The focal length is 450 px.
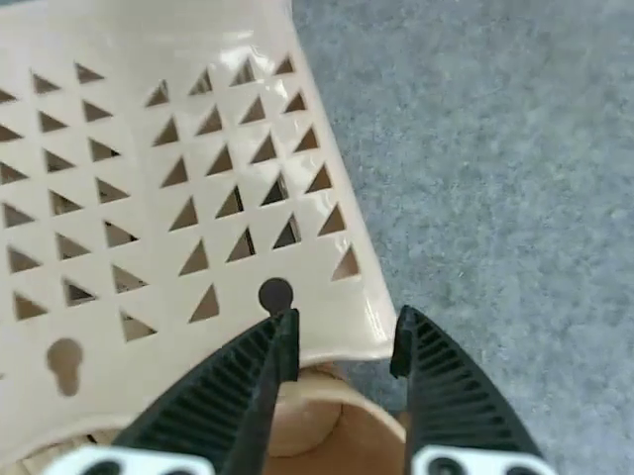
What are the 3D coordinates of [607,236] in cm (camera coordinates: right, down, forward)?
(14.3, -0.1, 23.0)

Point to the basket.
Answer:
(143, 207)

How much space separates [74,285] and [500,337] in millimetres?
187

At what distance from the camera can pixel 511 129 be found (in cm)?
23.9

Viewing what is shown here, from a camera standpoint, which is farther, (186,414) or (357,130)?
(357,130)

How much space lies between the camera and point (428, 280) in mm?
224

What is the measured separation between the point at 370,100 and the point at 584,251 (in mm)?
135

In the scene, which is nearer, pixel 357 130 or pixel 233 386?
pixel 233 386

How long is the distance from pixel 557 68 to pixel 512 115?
0.126 feet

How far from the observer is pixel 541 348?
8.63 inches

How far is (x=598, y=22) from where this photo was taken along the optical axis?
252 millimetres

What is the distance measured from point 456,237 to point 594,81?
11.9cm

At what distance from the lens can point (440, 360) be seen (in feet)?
0.345

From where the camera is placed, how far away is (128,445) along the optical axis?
7.8cm

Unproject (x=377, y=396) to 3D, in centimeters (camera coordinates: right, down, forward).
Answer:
(2.3, 7.6, 21.4)

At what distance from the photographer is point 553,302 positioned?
0.733 ft

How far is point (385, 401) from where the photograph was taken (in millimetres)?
214
